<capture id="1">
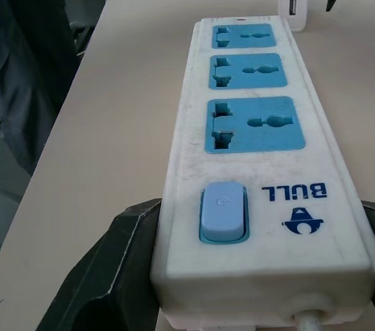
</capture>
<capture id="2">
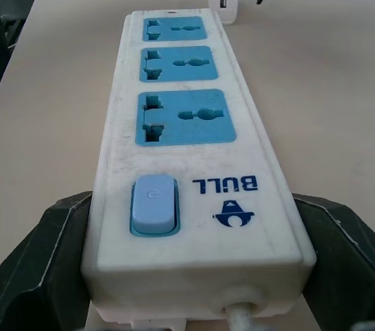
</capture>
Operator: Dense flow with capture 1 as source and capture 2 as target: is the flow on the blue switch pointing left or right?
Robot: left
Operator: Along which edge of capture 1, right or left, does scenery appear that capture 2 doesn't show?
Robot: left
